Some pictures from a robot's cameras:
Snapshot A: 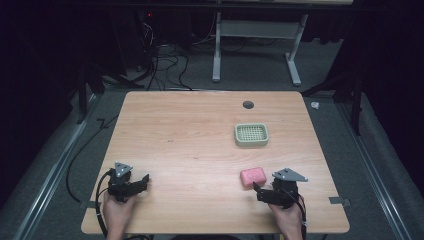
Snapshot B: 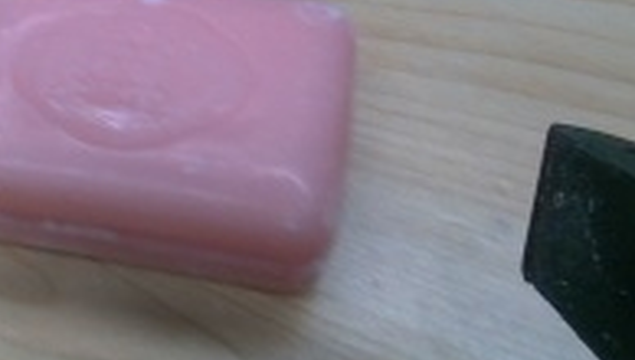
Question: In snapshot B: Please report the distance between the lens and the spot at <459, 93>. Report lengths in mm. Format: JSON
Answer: {"value_mm": 164}

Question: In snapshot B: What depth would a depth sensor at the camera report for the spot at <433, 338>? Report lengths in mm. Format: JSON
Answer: {"value_mm": 137}

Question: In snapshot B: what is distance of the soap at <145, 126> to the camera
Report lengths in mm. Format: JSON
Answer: {"value_mm": 126}

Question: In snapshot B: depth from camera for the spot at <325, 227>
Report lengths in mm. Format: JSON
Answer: {"value_mm": 126}

